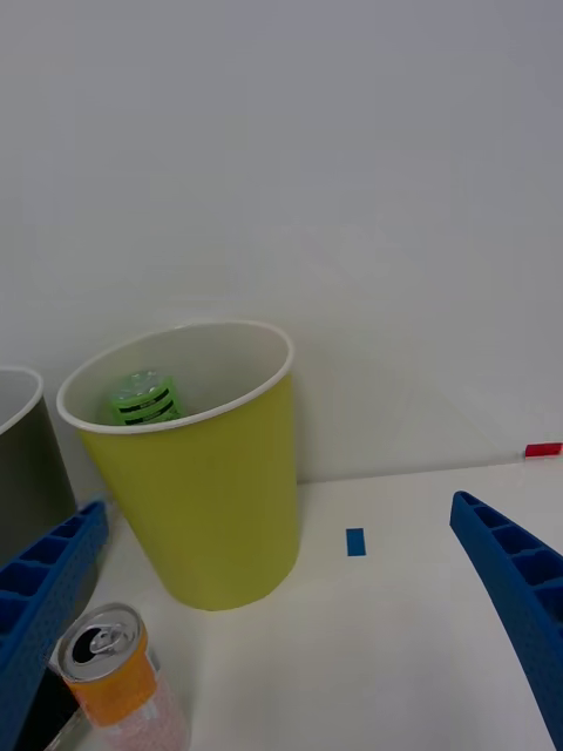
checking depth order, the green bottle at x=144, y=397 or the light green bin at x=217, y=516 nearer the camera?
(A) the light green bin
(B) the green bottle
Answer:
(A) the light green bin
Guess the length of the light green bin at x=217, y=516.
(A) 13.1 cm
(B) 27.2 cm
Answer:
(B) 27.2 cm
I need the width of the light green bin at x=217, y=516.
(A) 17.0 cm
(B) 10.5 cm
Answer:
(A) 17.0 cm
